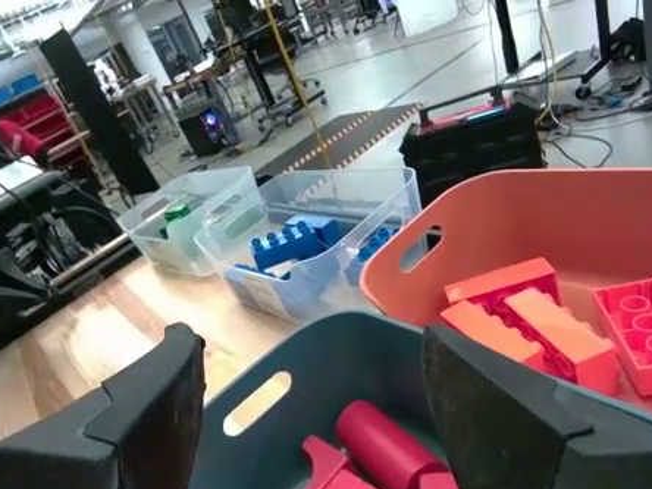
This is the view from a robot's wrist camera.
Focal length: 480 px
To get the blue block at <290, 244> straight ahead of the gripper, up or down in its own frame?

Down.

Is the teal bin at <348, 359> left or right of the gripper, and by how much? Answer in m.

Right by 0.036 m.

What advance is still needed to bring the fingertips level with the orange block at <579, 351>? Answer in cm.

10.8 cm.

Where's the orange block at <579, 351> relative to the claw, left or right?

Right.

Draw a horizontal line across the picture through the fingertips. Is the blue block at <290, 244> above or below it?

Above.

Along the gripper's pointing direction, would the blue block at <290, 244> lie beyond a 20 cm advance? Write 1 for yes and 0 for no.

1

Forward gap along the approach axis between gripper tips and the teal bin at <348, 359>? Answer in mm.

143 mm.

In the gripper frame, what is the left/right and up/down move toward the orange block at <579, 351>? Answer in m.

Right by 0.143 m, down by 0.064 m.

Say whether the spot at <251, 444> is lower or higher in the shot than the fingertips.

Lower.

